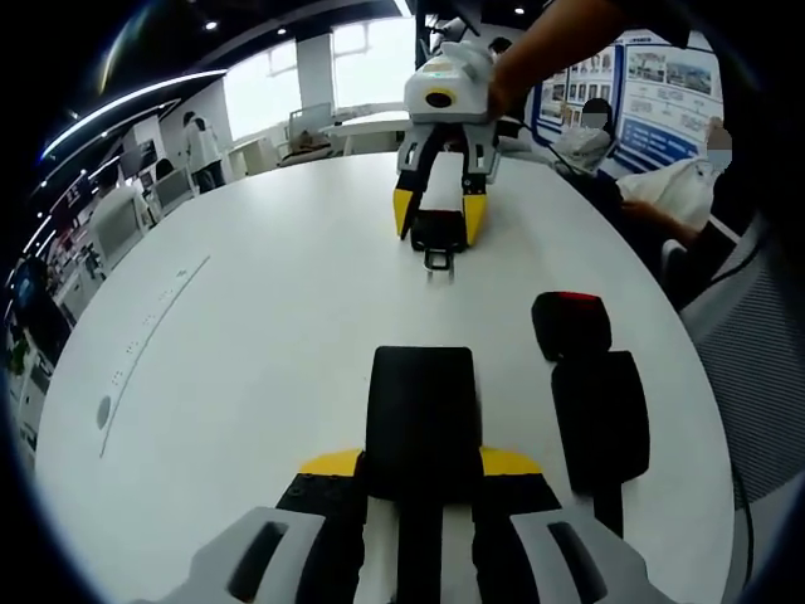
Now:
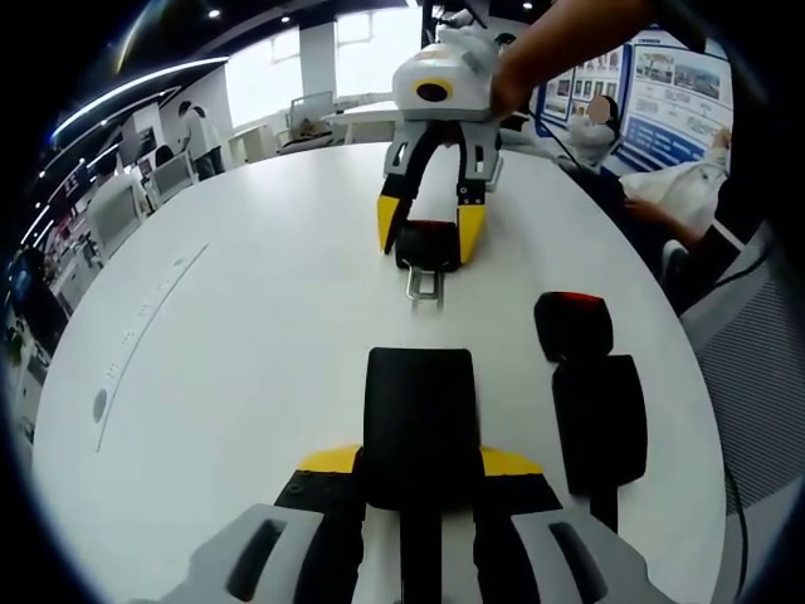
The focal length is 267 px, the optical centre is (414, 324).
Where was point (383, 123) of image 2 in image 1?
[381, 134]
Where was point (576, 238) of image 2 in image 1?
[574, 240]
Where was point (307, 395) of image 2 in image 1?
[311, 399]
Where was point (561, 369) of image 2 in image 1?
[559, 367]
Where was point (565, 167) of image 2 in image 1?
[562, 172]
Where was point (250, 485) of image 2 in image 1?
[254, 488]
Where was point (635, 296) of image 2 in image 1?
[635, 294]
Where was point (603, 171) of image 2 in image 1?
[600, 174]
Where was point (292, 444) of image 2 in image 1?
[296, 448]
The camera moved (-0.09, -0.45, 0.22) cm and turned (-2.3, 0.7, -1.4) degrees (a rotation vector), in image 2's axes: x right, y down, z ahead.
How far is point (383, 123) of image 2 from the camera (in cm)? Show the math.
Same point in image 1: (381, 134)
Lens distortion: too large to triangulate
Estimated depth ≈ 160.1 cm
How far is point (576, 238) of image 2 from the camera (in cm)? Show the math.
Same point in image 1: (574, 240)
Lens distortion: too large to triangulate
Estimated depth ≈ 25.8 cm
